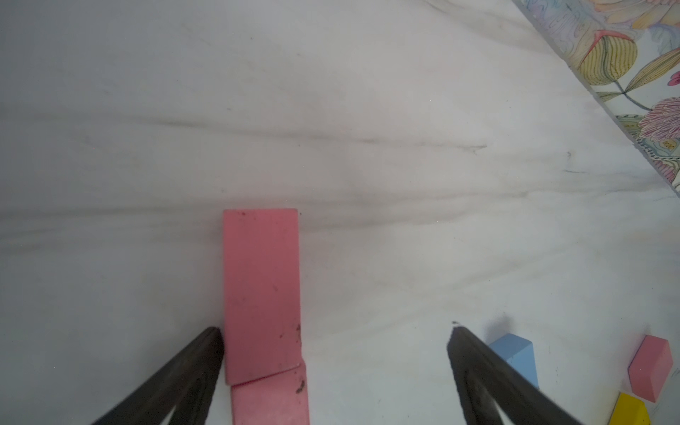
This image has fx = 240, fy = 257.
Question: Told to pick the object farther right in the photo, which should the robot choose: the pale pink block seen at [270, 400] or the blue cube seen at [511, 347]?
Answer: the blue cube

Question: If you listed the objects in the order a Hebrew reader scans a line, which comes first, the blue cube seen at [511, 347] or the pale pink block seen at [270, 400]?
Answer: the blue cube

